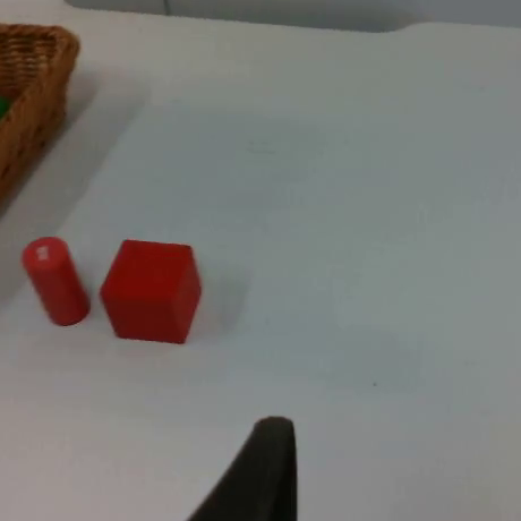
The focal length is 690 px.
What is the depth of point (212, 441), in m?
0.422
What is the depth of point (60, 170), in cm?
58.8
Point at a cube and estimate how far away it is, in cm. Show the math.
Position in the image: (151, 288)
Opposite edges: (145, 340), (155, 243)
Span in the image = √((155 - 145)² + (340 - 243)²) = 98 px
Actual span ≈ 6.6 cm
Distance from the camera = focal length × actual span / span in the image = 690 × 6.6 / 98 = 46.5 cm
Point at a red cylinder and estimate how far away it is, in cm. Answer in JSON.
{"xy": [48, 262], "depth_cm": 43.9}
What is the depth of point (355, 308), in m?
0.485
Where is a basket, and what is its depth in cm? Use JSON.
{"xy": [23, 63], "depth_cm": 62.6}
